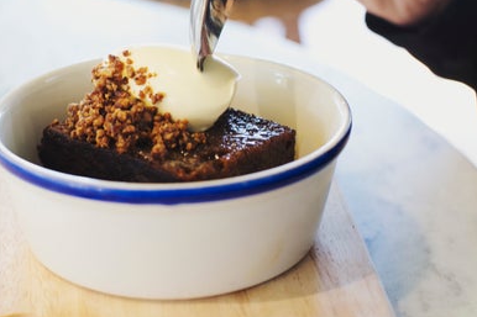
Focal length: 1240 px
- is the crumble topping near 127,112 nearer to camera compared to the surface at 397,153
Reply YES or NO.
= YES
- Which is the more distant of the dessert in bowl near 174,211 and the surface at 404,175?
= surface at 404,175
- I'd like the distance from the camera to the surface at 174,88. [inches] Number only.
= 22
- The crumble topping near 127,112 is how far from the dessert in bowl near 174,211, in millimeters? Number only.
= 81
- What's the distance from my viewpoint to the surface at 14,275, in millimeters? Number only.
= 532
